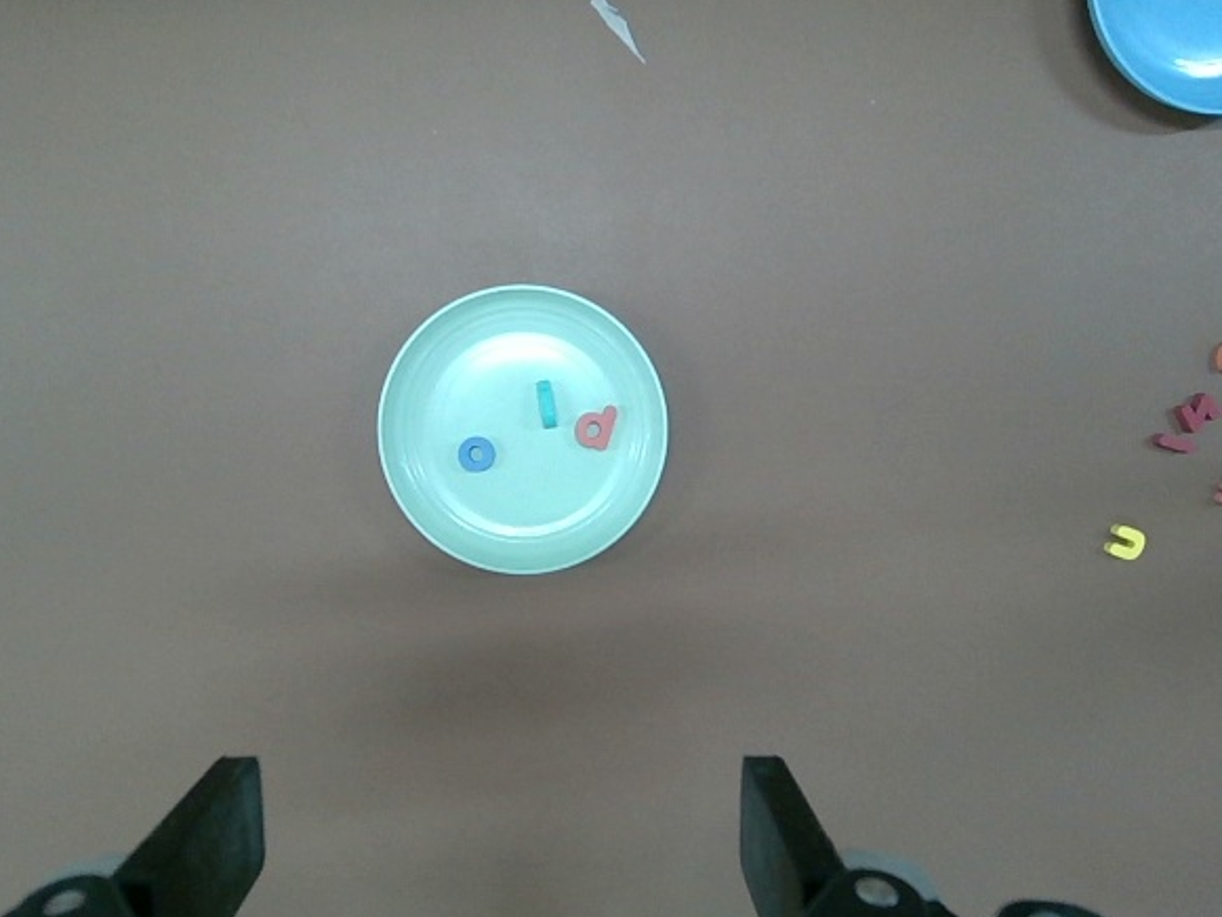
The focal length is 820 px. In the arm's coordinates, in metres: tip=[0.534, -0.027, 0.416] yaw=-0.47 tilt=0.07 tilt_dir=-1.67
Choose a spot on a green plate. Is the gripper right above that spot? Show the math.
Green plate: pixel (510, 467)
Going straight down, the gripper lands at: (527, 467)
Error right in the image ≈ -0.012 m
Error up in the image ≈ -0.001 m
Image right, in the arm's axes = (cos(yaw), sin(yaw)) = (cos(-0.47), sin(-0.47)) = (0.892, -0.453)
Image up, in the arm's axes = (-sin(yaw), cos(yaw)) = (0.453, 0.892)
Move = error right · image right + error up · image up = -0.012 · (0.892, -0.453) + (-0.001) · (0.453, 0.892) = (-0.011, 0.005) m
Goal = tip + move = (0.534, -0.027) + (-0.011, 0.005) = (0.523, -0.022) m
Length of the move = √((-0.011)² + 0.005²) = 0.012 m
Lined up (within 0.02 m)? 0.012 < 0.02, so yes
